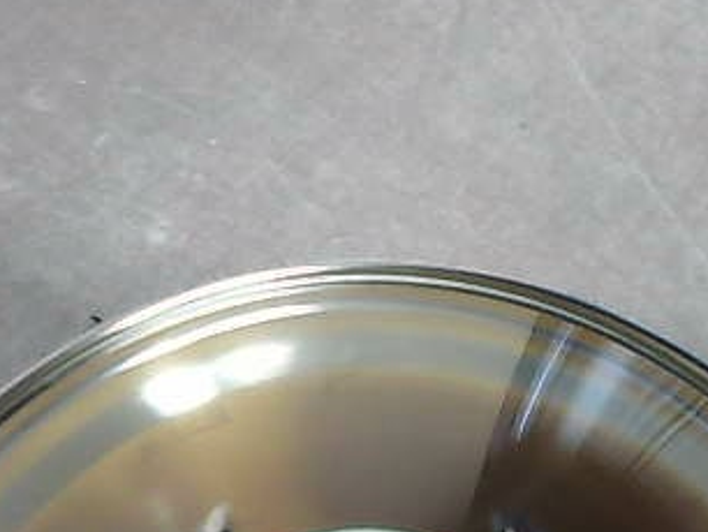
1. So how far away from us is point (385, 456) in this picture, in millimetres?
175
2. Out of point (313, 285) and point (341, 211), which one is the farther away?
point (341, 211)
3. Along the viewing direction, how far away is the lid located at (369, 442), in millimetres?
175
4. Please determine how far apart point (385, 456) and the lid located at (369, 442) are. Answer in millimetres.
4
